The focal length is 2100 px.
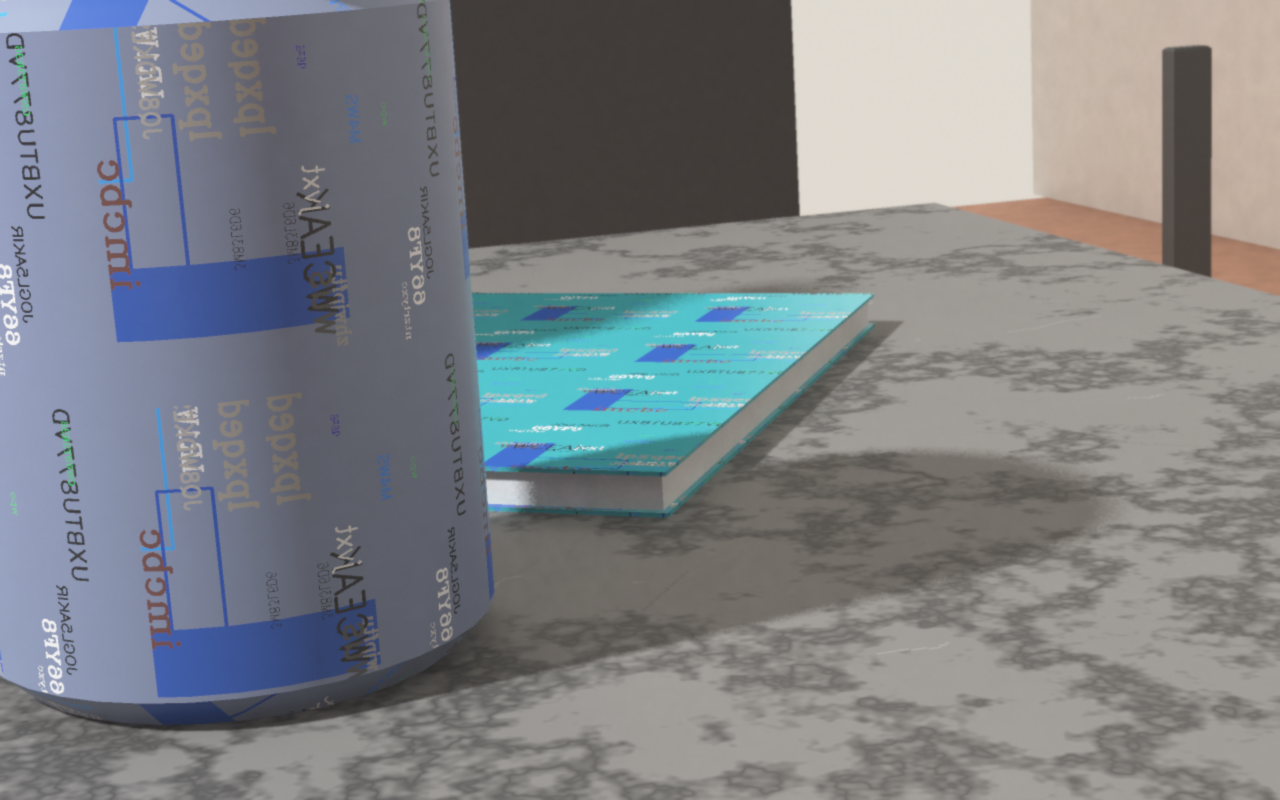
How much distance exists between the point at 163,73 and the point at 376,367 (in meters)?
0.06

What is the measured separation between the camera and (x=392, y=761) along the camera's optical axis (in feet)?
1.05

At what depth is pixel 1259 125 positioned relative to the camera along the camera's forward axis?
4.55m

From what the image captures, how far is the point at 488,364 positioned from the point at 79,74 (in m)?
0.25

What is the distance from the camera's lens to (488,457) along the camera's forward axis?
45.7 centimetres

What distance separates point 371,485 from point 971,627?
107mm

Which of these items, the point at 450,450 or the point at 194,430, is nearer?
the point at 194,430

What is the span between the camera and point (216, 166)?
1.031 feet

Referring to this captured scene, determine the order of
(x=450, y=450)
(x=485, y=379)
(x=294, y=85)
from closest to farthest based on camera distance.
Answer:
(x=294, y=85) < (x=450, y=450) < (x=485, y=379)

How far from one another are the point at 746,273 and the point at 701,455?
0.882 ft

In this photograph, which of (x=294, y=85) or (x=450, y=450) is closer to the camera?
(x=294, y=85)

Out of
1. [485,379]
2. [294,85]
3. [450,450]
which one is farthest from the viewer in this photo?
[485,379]

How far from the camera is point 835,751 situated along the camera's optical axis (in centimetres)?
31.3

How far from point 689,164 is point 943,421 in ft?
1.81

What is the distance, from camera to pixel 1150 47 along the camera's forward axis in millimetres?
4932

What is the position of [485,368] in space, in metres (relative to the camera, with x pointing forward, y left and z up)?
(0.549, 0.040, 0.008)

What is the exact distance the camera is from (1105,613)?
365 millimetres

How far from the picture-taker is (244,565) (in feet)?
1.07

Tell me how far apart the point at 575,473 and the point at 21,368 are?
0.476ft

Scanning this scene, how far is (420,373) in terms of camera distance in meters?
0.34

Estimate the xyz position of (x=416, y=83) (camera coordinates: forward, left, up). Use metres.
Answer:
(0.335, 0.036, 0.050)

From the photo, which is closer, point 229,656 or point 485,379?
point 229,656

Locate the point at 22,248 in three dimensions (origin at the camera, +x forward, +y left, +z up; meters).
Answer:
(0.319, 0.094, 0.023)
